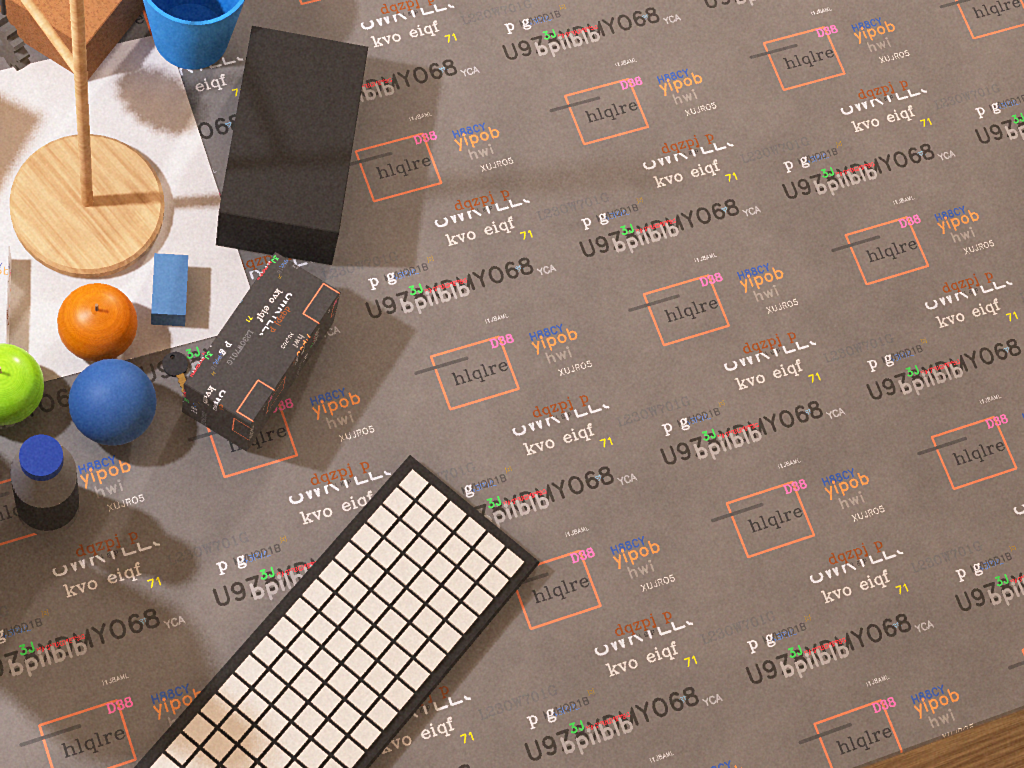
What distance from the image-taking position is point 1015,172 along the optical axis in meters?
1.87

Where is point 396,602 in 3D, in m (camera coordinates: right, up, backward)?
(-0.087, -0.164, -1.646)

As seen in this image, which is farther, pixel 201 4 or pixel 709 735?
pixel 201 4

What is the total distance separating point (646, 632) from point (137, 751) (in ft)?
1.29

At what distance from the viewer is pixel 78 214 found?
1.71m

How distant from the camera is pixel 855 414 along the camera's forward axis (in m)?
1.77

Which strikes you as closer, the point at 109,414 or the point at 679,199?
the point at 109,414

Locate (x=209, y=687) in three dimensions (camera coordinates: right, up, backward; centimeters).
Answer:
(-22.2, -22.2, -160.6)

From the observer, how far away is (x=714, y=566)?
1714mm

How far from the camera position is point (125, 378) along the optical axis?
1621mm

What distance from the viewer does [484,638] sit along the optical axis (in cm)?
166.5

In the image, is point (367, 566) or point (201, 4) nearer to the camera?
point (367, 566)

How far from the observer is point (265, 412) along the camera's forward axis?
5.425ft

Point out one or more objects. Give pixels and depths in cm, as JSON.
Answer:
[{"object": "box", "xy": [291, 145], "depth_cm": 169.6}, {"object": "block", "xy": [169, 289], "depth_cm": 168.7}]

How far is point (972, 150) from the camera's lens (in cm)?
187.1

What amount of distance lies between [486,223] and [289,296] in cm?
20.1

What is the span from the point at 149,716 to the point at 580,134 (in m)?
0.59

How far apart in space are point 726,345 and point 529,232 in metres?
0.18
